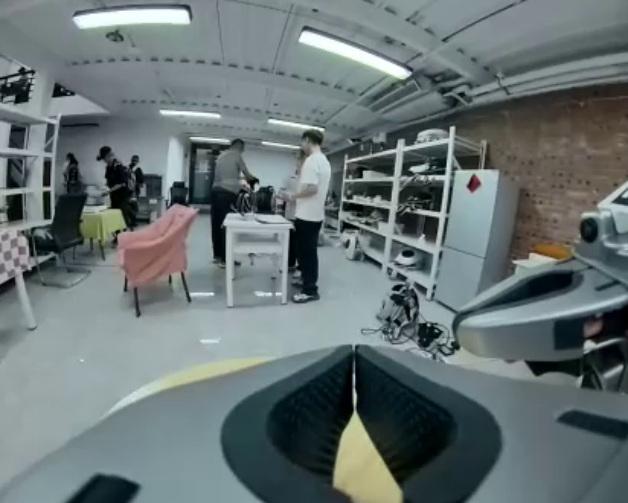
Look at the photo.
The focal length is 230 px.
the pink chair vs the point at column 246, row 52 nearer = the pink chair
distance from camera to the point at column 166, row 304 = 2.07 m
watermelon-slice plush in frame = false
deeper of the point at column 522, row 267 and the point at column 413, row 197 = the point at column 413, row 197
